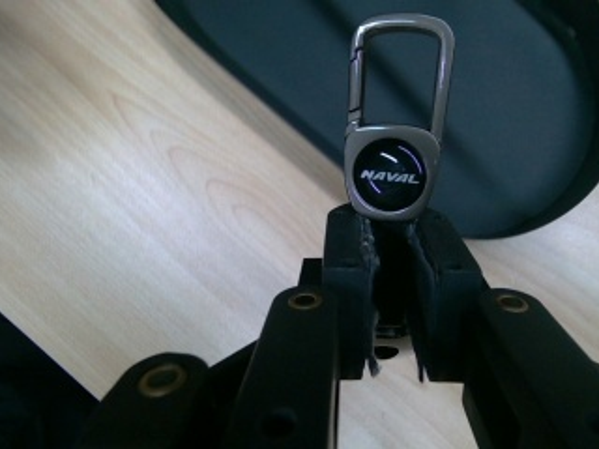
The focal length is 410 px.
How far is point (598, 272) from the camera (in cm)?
23.8
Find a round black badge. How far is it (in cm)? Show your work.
Location: (388, 173)
Edge pixels: (363, 149), (415, 200)
Size in pixels = sqrt((415 - 363)^2 + (200 - 149)^2) = 73 px
Real size: about 1.4 cm
Depth = focal length * real size / size in pixels = 410 * 1.4 / 73 = 7.9 cm
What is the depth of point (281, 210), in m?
0.237
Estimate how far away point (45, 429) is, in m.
0.285
